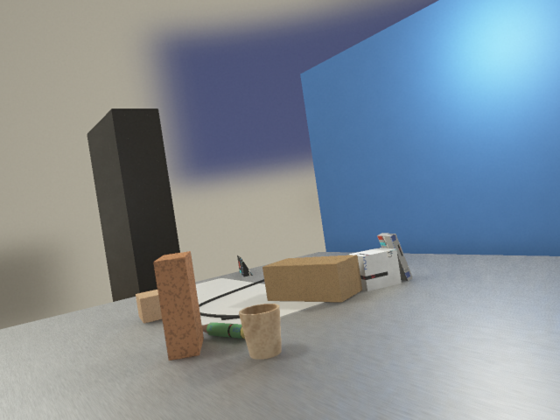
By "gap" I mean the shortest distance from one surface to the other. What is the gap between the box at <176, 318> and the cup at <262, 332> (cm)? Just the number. 6.4
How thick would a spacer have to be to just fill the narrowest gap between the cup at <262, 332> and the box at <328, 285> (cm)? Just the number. 18.7
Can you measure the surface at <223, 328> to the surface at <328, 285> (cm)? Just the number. 19.1
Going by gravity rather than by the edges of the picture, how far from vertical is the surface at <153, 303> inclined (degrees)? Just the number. 0
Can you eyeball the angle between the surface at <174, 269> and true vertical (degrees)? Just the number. 0
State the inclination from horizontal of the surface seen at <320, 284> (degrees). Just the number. 90
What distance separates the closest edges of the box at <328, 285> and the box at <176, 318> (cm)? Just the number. 18.4
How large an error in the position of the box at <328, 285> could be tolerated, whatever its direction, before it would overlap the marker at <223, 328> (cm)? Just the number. 16.1
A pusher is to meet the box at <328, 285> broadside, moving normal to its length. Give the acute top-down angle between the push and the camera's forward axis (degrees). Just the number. 36
